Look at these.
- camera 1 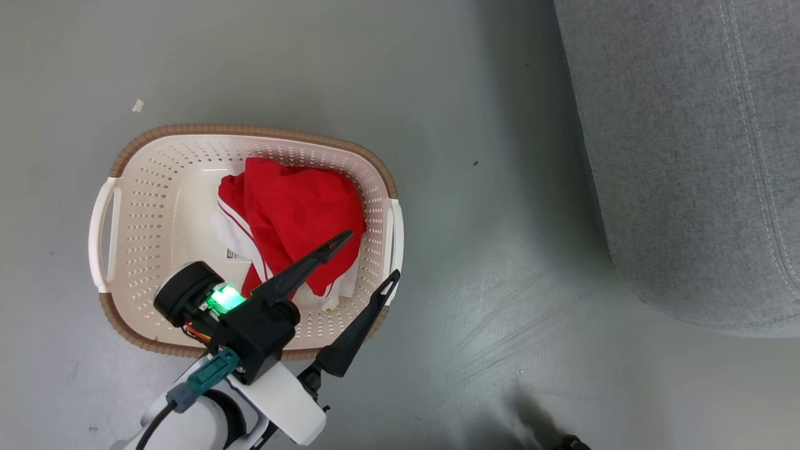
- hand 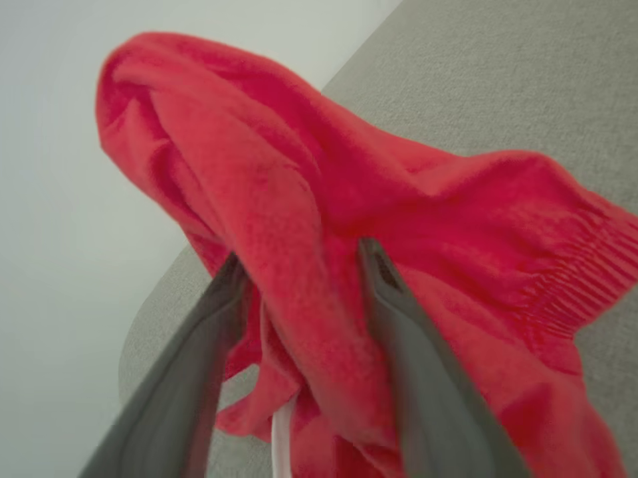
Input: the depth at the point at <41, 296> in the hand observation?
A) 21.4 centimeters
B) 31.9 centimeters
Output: B
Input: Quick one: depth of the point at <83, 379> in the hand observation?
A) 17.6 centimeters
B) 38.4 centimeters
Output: B
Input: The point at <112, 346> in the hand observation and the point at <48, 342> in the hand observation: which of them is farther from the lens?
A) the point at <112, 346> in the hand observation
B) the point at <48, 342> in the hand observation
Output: A
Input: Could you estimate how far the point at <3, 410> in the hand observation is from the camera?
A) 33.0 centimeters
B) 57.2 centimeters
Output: A
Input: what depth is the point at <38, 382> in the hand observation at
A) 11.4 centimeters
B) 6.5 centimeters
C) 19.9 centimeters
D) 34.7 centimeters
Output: D
